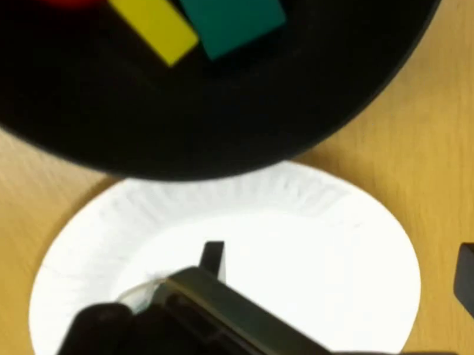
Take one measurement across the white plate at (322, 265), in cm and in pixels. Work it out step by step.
Physical span ≈ 21.7 cm
Edge pixels: (36, 276), (414, 253)
Apparent span = √((414 - 36)² + (276 - 253)²) = 379 px
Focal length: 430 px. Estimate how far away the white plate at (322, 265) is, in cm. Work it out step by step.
Depth = focal length × physical span / apparent span = 430 × 21.7 / 379 = 24.6 cm
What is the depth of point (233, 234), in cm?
24.0
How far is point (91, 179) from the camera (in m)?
0.22
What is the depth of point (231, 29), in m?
0.18
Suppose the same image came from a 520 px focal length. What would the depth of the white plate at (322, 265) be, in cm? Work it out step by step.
Depth = focal length × physical span / apparent span = 520 × 21.7 / 379 = 29.8 cm
